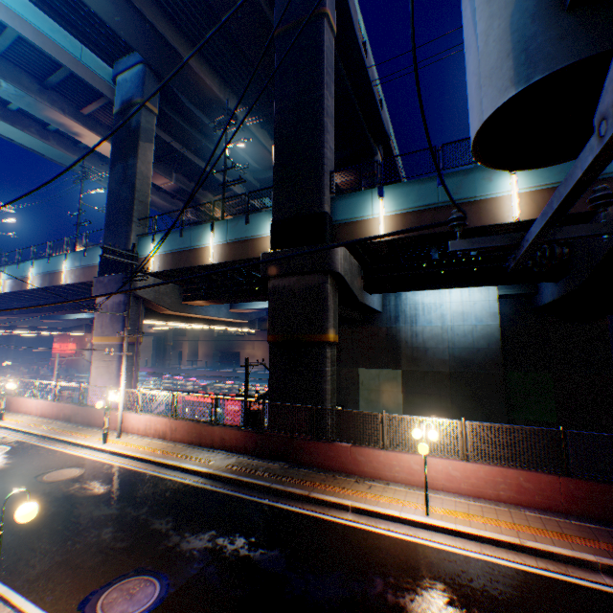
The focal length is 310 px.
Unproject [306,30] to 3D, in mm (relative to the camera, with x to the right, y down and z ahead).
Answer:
(25, -14608, 16203)

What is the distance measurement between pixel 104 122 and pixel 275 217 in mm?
23903

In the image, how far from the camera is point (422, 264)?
16281 mm

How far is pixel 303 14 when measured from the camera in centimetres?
1636

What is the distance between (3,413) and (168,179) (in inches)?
1036

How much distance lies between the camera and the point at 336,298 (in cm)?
1488

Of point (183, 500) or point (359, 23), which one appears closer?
point (183, 500)

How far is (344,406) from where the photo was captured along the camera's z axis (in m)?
22.6

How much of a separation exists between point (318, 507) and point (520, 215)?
1250cm

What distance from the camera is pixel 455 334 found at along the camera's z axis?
20.1 metres

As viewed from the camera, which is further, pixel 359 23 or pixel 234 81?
pixel 234 81

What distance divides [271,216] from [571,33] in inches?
635

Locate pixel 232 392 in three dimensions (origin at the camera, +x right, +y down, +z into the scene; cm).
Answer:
(-998, 1152, 4119)

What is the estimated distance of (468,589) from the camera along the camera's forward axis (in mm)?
6070

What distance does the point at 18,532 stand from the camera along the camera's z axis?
7.86 m

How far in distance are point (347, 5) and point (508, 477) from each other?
2439 cm

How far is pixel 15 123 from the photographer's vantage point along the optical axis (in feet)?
86.8

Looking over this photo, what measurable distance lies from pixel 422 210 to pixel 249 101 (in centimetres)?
2136

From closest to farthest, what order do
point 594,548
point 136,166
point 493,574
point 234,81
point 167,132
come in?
point 493,574 < point 594,548 < point 136,166 < point 234,81 < point 167,132

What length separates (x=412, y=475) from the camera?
33.1 feet

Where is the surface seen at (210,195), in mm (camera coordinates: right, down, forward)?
(-12759, -14663, 40625)

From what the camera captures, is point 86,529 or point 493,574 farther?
point 86,529

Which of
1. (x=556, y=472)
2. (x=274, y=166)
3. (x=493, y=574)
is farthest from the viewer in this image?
(x=274, y=166)
